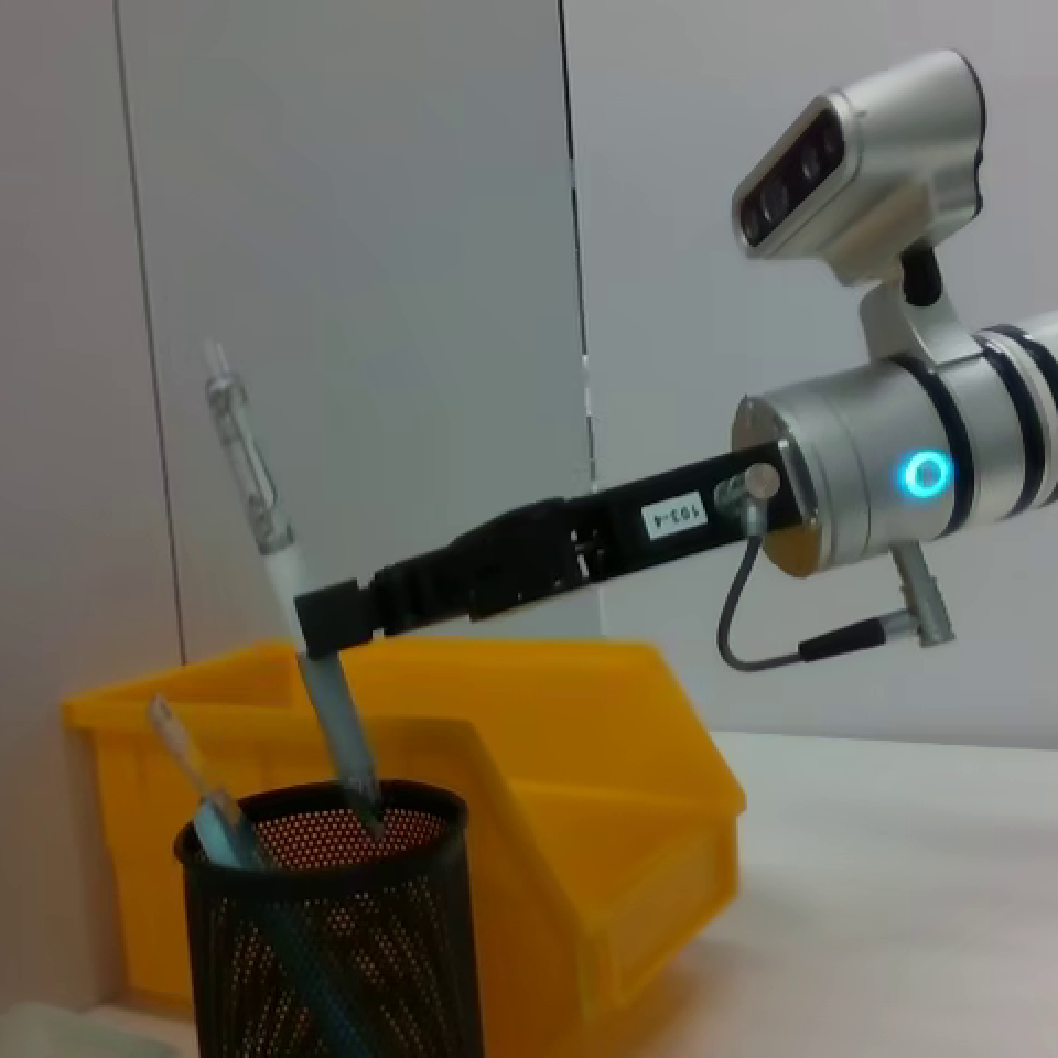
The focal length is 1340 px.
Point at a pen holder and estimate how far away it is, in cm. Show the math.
Position in the image: (336, 953)
Edges: (190, 934), (471, 915)
Size in pixels = √((471 − 190)² + (934 − 915)²) = 282 px
Real size ≈ 7.6 cm
Depth = focal length × real size ÷ size in pixels = 1340 × 7.6 ÷ 282 = 36.1 cm
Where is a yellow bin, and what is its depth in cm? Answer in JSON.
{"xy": [600, 792], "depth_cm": 53.4}
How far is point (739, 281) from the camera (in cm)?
83.8
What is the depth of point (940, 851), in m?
0.620
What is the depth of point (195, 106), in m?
0.583
